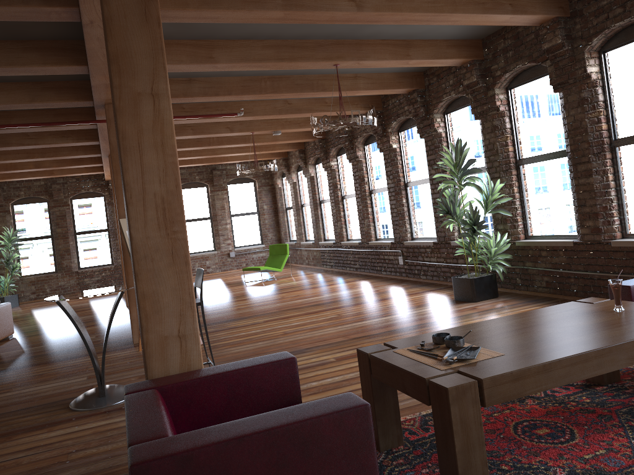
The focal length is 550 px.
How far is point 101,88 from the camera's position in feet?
20.6

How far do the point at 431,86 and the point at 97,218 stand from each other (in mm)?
10960

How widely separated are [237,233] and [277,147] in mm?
4128

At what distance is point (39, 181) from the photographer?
15.0 meters

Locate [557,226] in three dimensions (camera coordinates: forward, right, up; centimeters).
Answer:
(667, 293, -17)

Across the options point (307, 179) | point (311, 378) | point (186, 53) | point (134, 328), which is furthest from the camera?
point (307, 179)

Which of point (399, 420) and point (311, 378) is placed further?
point (311, 378)

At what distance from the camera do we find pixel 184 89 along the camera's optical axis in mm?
7334

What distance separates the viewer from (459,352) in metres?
2.70

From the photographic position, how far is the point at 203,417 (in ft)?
8.83

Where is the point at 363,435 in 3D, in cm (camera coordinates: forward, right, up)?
(202, 17, -82)

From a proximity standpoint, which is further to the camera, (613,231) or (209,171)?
(209,171)

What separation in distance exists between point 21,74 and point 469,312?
548cm

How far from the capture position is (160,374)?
285cm

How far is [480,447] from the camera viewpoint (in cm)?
227

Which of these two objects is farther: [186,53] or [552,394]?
[186,53]

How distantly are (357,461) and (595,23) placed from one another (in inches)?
209

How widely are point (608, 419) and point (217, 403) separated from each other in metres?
2.10

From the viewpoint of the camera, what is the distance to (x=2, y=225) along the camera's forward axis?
1465 cm

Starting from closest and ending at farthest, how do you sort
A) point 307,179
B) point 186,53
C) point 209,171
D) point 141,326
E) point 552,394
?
point 141,326 → point 552,394 → point 186,53 → point 307,179 → point 209,171

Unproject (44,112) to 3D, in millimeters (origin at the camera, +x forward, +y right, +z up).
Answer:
(8064, -4010, 1471)

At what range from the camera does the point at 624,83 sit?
5638 mm

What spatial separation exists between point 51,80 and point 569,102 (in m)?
6.10
